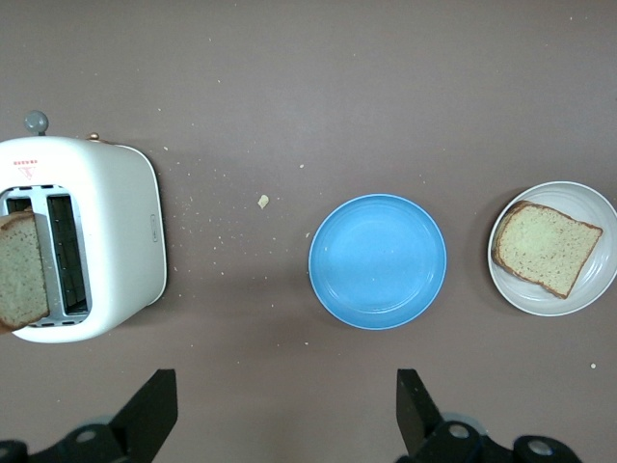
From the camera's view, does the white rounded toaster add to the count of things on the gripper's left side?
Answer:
yes
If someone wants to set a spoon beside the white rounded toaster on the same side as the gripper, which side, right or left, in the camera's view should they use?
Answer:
right
